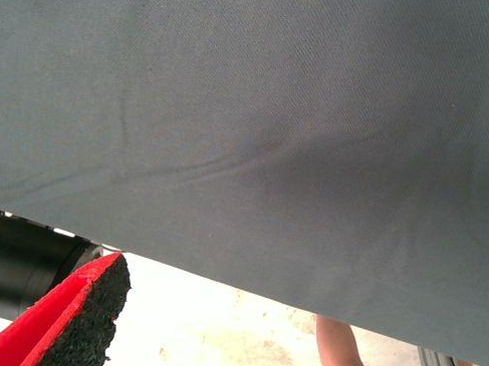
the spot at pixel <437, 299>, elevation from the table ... 0 mm
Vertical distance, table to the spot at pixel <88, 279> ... 114 mm
